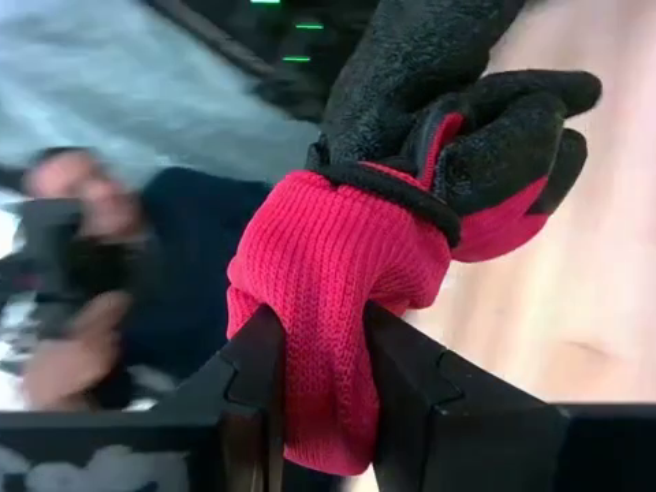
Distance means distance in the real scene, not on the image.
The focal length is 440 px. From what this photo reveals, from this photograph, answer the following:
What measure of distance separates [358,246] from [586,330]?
37.6 cm

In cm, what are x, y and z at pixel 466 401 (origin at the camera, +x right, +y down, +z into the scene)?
(1.9, 2.1, 6.2)

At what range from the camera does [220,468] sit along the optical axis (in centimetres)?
3.5

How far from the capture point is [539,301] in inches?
17.45

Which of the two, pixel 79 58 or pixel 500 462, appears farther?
pixel 79 58

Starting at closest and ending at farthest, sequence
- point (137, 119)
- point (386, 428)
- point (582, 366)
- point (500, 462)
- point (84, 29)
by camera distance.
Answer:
point (500, 462)
point (386, 428)
point (582, 366)
point (84, 29)
point (137, 119)

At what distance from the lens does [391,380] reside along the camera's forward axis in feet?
0.253

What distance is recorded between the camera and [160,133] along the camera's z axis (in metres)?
2.278

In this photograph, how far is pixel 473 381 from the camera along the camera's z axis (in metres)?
0.068

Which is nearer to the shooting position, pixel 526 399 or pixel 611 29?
pixel 526 399

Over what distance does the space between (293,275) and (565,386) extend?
38.2 cm

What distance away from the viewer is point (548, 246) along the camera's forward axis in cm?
45.8

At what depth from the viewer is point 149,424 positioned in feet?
0.108

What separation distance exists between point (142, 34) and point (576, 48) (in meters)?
2.128

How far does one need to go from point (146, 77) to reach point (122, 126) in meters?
0.279

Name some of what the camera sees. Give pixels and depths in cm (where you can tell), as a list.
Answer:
- gloves (465, 94)
- table (627, 301): 38.4 cm

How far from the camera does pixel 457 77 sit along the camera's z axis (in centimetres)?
14.2

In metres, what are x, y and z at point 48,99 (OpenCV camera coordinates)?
(-1.336, -0.704, 1.996)
